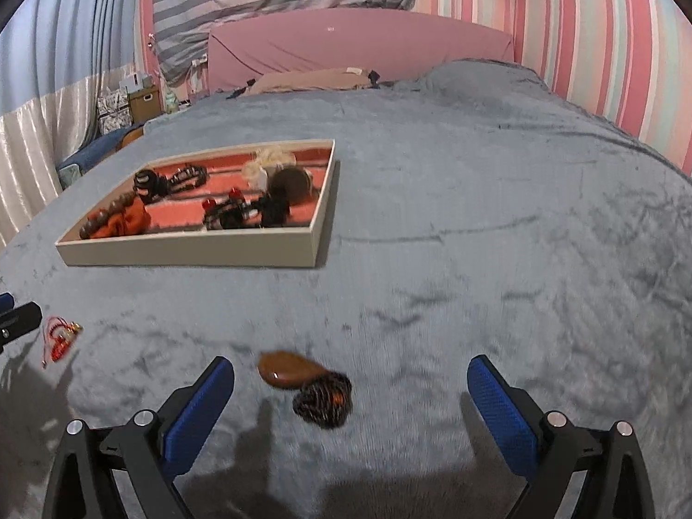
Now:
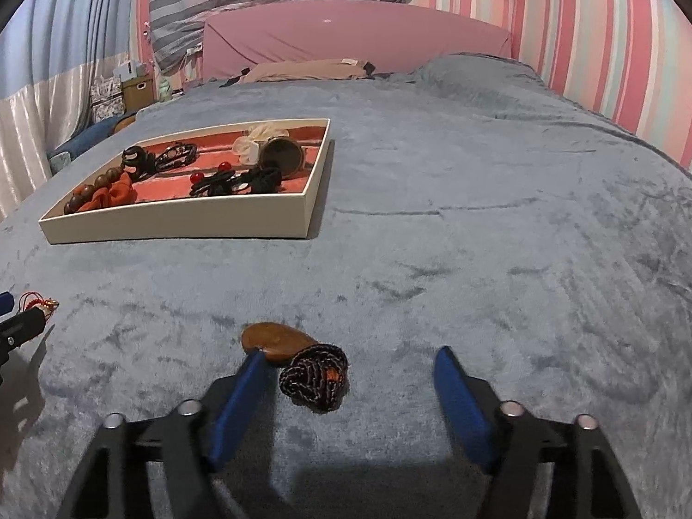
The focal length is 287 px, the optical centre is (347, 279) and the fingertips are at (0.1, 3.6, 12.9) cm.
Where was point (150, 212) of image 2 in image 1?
[166, 242]
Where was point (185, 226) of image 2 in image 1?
[201, 256]
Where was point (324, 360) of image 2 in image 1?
[331, 385]
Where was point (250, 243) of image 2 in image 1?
[262, 273]
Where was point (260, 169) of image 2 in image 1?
[269, 197]
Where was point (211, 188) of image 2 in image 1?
[223, 217]
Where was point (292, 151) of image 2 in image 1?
[299, 178]
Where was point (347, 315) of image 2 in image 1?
[352, 342]
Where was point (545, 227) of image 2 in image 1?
[542, 248]
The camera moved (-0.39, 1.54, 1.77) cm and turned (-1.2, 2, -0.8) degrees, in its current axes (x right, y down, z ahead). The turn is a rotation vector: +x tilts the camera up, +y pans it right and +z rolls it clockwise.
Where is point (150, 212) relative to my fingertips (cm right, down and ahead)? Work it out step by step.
Same point in image 1: (166, 242)
Lens distortion: too large to triangulate
Depth: about 17.6 cm
Right of the camera: about -15.0 cm
Down from the camera: about -5.1 cm
Offset = (right, down, depth) - fingertips = (-15.0, -5.1, 17.6) - (0.1, 3.6, 12.9) = (-15.1, -8.7, 4.7) cm
Would the fingertips close on that exact spot? no
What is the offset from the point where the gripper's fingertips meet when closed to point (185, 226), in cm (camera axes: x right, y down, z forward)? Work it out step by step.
Same point in image 1: (201, 256)
Lens distortion: too large to triangulate
Depth: about 18.7 cm
Right of the camera: about -12.1 cm
Down from the camera: about -4.0 cm
Offset = (right, down, depth) - fingertips = (-12.1, -4.0, 18.7) - (0.1, 3.6, 12.9) = (-12.2, -7.6, 5.8) cm
Would the fingertips close on that exact spot? no
